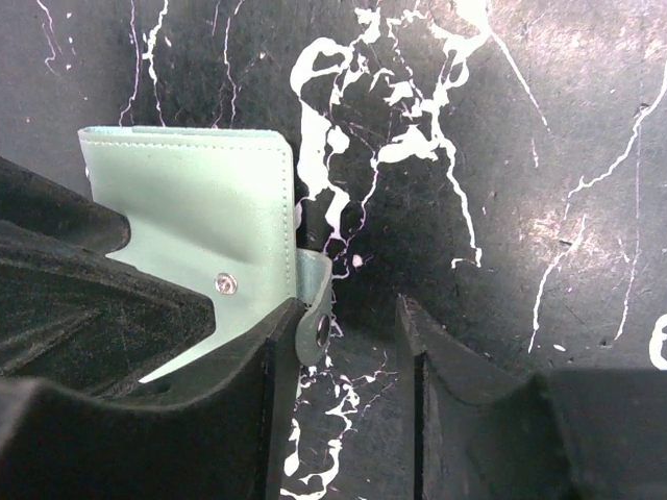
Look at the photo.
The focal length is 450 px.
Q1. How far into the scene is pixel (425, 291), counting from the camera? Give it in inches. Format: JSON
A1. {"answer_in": 6.4}

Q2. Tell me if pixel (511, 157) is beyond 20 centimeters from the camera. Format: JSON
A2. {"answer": false}

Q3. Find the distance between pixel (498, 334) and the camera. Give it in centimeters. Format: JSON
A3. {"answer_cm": 16.1}

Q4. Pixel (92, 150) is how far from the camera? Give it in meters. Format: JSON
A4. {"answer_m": 0.166}

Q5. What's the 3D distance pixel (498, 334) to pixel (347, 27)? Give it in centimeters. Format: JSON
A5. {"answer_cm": 11.6}

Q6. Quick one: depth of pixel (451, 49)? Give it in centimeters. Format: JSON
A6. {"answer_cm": 13.3}

